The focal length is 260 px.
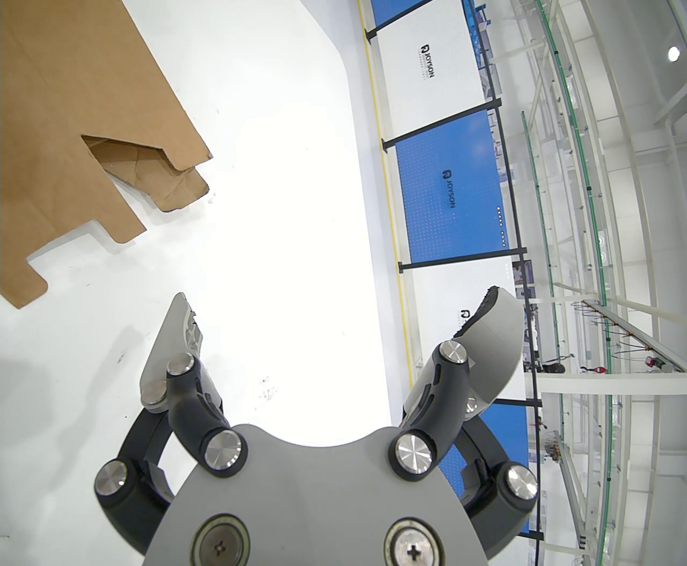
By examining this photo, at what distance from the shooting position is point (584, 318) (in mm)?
3679

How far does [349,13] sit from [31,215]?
11.415 ft

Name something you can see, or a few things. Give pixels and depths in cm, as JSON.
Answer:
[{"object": "carton", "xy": [80, 134], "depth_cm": 13.6}]

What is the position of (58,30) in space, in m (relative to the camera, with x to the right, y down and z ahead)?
(-0.146, -0.143, 0.126)

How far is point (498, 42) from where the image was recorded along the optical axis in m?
3.518

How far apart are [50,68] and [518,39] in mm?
5797

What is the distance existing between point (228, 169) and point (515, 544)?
4.084 meters

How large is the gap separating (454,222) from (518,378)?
163.9 centimetres

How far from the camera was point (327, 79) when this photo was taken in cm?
43.0

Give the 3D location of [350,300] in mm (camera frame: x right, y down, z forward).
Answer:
(44, 32, 416)

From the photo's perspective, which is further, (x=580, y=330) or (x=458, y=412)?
(x=580, y=330)

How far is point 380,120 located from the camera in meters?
2.722

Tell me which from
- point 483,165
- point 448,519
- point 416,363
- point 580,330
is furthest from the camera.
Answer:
point 580,330

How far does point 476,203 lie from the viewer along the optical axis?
2.401 meters

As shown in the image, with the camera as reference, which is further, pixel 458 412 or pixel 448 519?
pixel 458 412

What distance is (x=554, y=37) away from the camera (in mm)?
3355

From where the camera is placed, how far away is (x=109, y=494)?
0.063 m

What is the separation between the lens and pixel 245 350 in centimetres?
24.4
